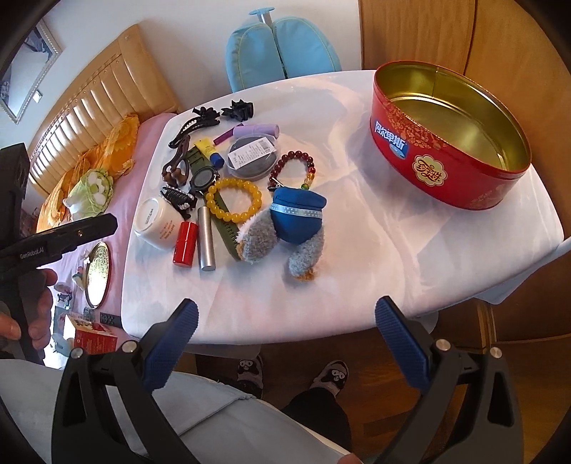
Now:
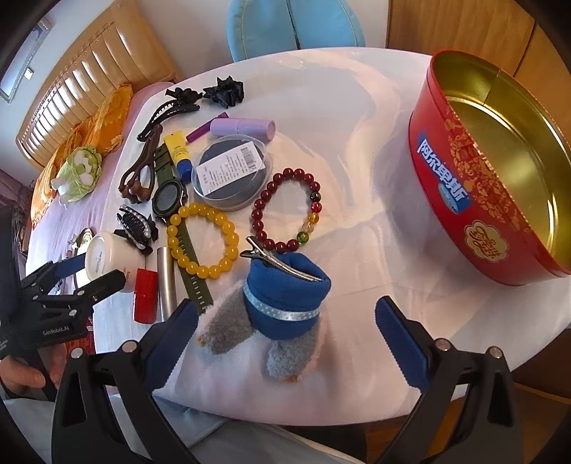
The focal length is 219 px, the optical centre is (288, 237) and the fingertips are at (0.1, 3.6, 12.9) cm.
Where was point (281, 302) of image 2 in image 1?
[297, 204]
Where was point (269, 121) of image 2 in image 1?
[275, 124]
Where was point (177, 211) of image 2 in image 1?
[213, 184]
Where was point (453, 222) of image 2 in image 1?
[404, 166]
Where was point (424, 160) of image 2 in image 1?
[378, 134]
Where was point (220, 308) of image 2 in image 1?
[255, 219]
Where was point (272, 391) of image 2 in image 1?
[293, 298]
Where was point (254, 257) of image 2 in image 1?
[277, 188]
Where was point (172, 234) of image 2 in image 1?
[210, 198]
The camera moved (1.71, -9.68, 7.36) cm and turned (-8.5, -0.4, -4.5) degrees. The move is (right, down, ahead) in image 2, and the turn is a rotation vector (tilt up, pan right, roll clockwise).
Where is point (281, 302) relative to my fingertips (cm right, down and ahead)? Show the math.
Match in image 1: (297, 204)
Lens distortion: small
Corrected for the turn = (297, 204) rotated by (8.5, 0.4, 4.5) degrees = (303, 171)
Disparity in y = 171 − 302 = -131 px
Pixels from centre = 171 − 237 = -66 px
Depth = (focal length × move down − pixels from centre × move ahead) ÷ disparity = (219 × (-9.68) − (-66) × 7.36) ÷ (-131) = (-2119.92 − (-485.76)) ÷ (-131) = -1634.16 ÷ (-131) = 12.5 cm
Right of the camera = (x − centre x) × depth ÷ focal length = (281 − 288) × 12.5 ÷ 219 = -0.4 cm
Down from the camera = (y − centre y) × depth ÷ focal length = (302 − 237) × 12.5 ÷ 219 = 3.7 cm
From the fingertips = (right, down, depth) − fingertips = (-0.4, 3.7, 12.5) − (0.1, 3.6, 12.9) = (-0.5, 0.1, -0.4) cm
Would the fingertips close on that exact spot? yes
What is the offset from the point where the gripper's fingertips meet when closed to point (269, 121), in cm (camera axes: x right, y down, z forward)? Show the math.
Match in image 1: (275, 124)
Lens distortion: too large to triangulate
Depth ≈ 19.7 cm
Right of the camera ≈ -1.9 cm
Down from the camera ≈ -11.7 cm
From the fingertips = (right, down, depth) − fingertips = (-1.9, -11.7, 19.7) − (0.1, 3.6, 12.9) = (-2.0, -15.3, 6.8) cm
Would the fingertips close on that exact spot? no
